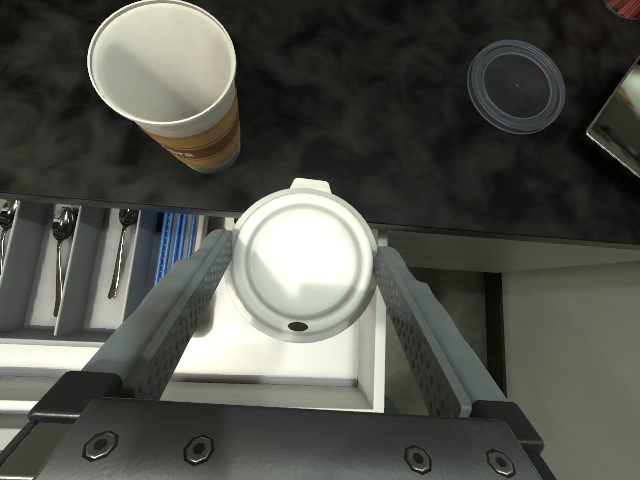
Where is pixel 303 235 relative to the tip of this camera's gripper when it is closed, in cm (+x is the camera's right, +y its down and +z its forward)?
(-0.1, -0.9, 0.2)

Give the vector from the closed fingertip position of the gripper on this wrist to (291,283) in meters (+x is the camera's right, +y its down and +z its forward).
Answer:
(-0.007, 0.017, -0.003)

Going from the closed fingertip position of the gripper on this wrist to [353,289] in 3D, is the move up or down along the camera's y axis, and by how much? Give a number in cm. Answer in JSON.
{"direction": "down", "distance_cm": 2.0}

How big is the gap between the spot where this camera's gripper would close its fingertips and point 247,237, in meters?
0.032

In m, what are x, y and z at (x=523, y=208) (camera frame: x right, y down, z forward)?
(0.214, -0.033, 0.317)

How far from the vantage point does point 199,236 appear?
36.6cm

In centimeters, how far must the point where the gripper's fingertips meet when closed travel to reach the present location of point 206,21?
16.4

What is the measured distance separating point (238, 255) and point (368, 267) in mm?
70

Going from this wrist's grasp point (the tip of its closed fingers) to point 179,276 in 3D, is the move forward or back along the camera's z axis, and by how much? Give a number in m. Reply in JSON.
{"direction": "back", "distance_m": 0.055}

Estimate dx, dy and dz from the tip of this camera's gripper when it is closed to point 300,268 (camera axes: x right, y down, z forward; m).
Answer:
(-0.002, 0.009, -0.001)

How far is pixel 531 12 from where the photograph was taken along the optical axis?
14.24 inches

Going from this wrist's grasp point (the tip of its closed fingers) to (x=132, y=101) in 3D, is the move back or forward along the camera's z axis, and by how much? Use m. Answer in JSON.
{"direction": "forward", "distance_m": 0.048}

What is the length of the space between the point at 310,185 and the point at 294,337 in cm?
8.8

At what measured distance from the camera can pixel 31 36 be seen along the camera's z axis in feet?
0.964

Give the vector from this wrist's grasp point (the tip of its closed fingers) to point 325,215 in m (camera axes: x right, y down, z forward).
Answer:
(0.011, -0.021, 0.005)

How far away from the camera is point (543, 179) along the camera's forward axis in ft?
1.069

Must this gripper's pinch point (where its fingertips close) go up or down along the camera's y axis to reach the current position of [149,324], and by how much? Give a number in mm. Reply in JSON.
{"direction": "down", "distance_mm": 18}

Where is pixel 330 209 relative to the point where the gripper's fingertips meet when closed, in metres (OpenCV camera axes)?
(0.014, -0.024, 0.002)

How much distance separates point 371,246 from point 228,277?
0.083 meters

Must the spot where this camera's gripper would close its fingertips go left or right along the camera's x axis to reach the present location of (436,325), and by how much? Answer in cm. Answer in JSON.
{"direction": "right", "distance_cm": 4.9}
